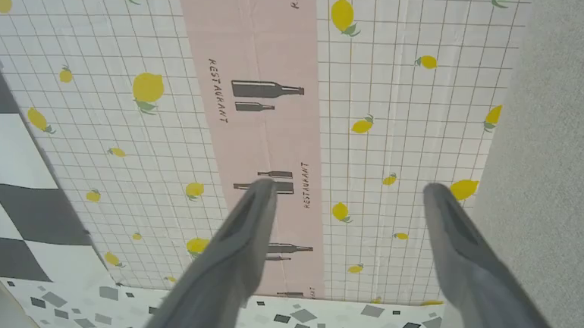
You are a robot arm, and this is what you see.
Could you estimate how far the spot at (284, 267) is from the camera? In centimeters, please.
138.4 cm or so.
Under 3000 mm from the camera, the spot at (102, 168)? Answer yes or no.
yes
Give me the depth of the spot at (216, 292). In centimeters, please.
That's 7.6 cm.
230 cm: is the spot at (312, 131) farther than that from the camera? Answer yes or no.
no
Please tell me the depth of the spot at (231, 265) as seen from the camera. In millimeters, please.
The camera is 82 mm from the spot at (231, 265).
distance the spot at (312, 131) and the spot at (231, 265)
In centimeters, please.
Straight line: 93.4 cm.
